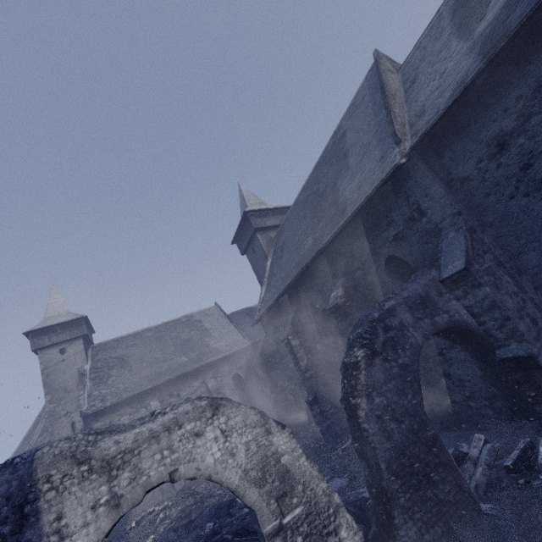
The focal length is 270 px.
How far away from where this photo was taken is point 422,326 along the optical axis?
6188 millimetres

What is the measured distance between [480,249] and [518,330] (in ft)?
6.36

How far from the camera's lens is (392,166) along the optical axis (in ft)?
24.6

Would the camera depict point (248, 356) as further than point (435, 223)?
Yes

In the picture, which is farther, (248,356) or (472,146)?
(248,356)

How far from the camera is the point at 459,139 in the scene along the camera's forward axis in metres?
6.66

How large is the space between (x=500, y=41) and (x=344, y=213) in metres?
5.43

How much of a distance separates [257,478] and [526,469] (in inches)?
205

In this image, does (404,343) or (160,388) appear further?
(160,388)

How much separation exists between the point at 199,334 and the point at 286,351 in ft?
43.3

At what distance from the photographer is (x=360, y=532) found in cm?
495

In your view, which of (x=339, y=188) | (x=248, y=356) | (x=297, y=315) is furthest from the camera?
(x=248, y=356)

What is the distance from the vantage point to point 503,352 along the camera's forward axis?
545 cm

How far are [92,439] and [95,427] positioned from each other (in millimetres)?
18422

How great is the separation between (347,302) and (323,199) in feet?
17.8

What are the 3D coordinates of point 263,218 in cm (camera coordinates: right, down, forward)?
(-57, -414, 2156)

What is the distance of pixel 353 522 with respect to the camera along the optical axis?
16.5ft

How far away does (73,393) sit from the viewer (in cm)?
2131

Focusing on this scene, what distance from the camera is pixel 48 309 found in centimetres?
2453

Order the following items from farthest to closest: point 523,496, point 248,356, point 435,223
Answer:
point 248,356, point 435,223, point 523,496

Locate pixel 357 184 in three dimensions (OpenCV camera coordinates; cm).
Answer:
(308, -308, 962)

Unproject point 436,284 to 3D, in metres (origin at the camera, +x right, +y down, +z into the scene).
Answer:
(4.26, 0.36, 6.96)

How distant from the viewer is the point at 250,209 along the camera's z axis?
21.1 metres
